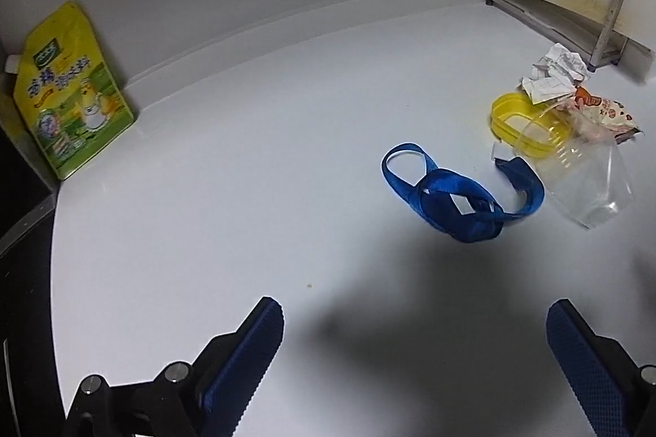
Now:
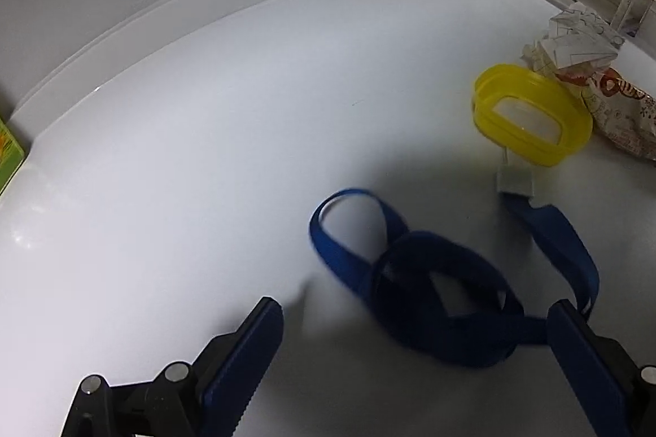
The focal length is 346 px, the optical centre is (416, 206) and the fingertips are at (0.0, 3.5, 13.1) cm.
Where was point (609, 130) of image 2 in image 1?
[582, 130]
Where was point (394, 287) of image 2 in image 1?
[430, 197]
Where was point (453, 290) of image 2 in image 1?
[463, 202]
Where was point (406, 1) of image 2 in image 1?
[442, 39]
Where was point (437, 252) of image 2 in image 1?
[454, 181]
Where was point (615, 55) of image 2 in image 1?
[581, 81]
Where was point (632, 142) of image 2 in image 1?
[597, 135]
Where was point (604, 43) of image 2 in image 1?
[573, 77]
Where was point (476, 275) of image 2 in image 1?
[477, 194]
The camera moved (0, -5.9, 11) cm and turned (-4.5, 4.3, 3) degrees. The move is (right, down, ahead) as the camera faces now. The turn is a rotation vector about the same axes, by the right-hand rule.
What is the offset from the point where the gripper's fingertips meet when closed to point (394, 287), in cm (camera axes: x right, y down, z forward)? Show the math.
In image 1: (430, 197)
Lens distortion: small
Corrected for the turn = (430, 197) rotated by (4.5, -4.3, -3) degrees = (403, 170)
Parallax in y = 170 - 287 = -117 px
Pixels from centre = 170 - 206 = -36 px
Depth = (focal length * move down - pixels from centre * move ahead) / parallax = (346 * (-5.9) - (-36) * 11) / (-117) = (-2041.4 - (-396)) / (-117) = -1645.4 / (-117) = 14.1 cm
Right of the camera = (x - centre x) * depth / focal length = (394 - 416) * 14.1 / 346 = -0.9 cm
Down from the camera = (y - centre y) * depth / focal length = (287 - 206) * 14.1 / 346 = 3.3 cm
Offset = (right, down, depth) - fingertips = (-0.9, 3.3, 14.1) - (0.0, 3.5, 13.1) = (-0.9, -0.2, 1.0) cm
If I closed now, would that point be between the fingertips? maybe
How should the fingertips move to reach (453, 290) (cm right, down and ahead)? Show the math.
In image 1: (463, 202)
Lens distortion: small
Corrected for the turn = (463, 202) rotated by (4.5, -4.3, -3) degrees = (436, 173)
Parallax in y = 173 - 290 = -117 px
Pixels from centre = 173 - 206 = -33 px
Depth = (focal length * move down - pixels from centre * move ahead) / parallax = (346 * (-5.9) - (-33) * 11) / (-117) = (-2041.4 - (-363)) / (-117) = -1678.4 / (-117) = 14.3 cm
Right of the camera = (x - centre x) * depth / focal length = (453 - 416) * 14.3 / 346 = 1.5 cm
Down from the camera = (y - centre y) * depth / focal length = (290 - 206) * 14.3 / 346 = 3.5 cm
Offset = (right, down, depth) - fingertips = (1.5, 3.5, 14.3) - (0.0, 3.5, 13.1) = (1.5, 0.0, 1.2) cm
If I closed now, would that point be between the fingertips? maybe
